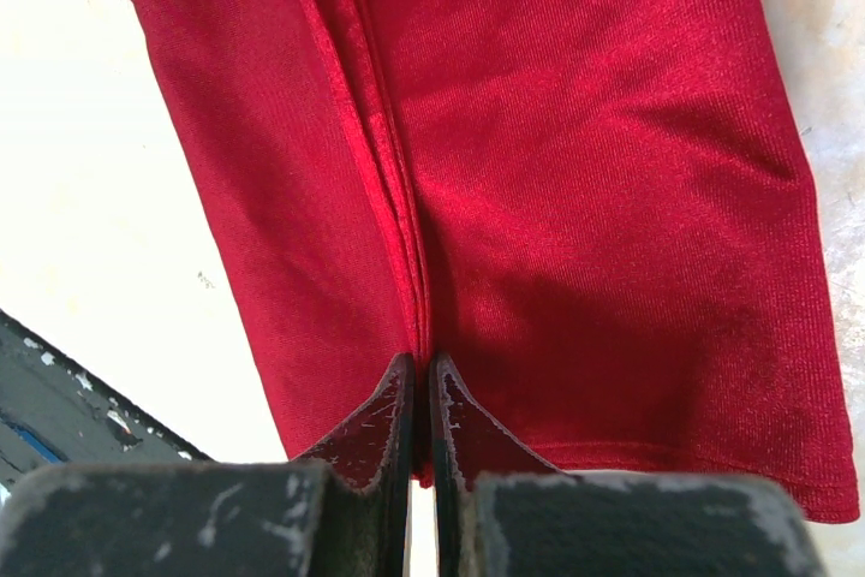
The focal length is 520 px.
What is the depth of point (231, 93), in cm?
15.7
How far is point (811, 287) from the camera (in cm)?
10.2
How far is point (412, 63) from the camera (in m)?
0.133
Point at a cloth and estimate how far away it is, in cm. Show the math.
Pixel: (505, 185)
Edges: (224, 261), (822, 261)
Apparent size = 822 - 224 = 598 px
Real size: about 16.1 cm
Depth = focal length * real size / apparent size = 520 * 16.1 / 598 = 14.0 cm
